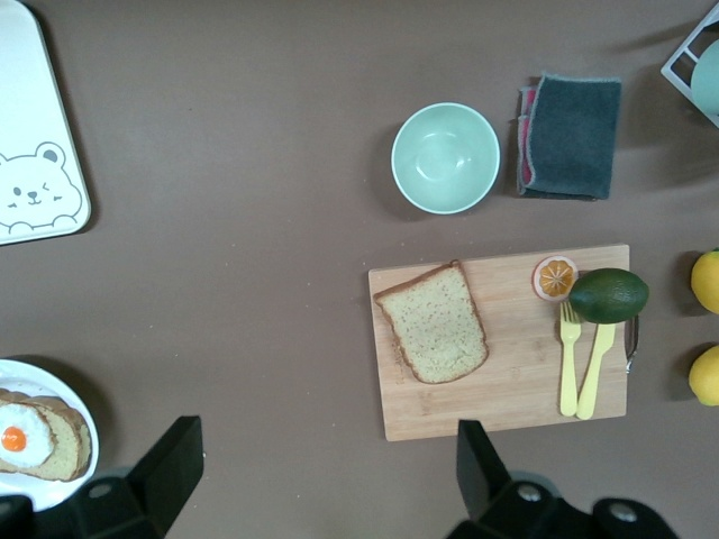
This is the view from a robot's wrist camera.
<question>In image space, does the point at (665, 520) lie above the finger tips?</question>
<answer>No.</answer>
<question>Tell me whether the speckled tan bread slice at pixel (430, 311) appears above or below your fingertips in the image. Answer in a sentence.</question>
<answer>In the image, the speckled tan bread slice at pixel (430, 311) is above the fingertips.</answer>
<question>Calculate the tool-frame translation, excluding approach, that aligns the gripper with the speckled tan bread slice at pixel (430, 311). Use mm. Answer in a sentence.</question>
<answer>It's 98 mm to the right and 32 mm down.</answer>
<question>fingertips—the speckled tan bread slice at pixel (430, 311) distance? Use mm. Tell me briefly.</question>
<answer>380 mm away.</answer>
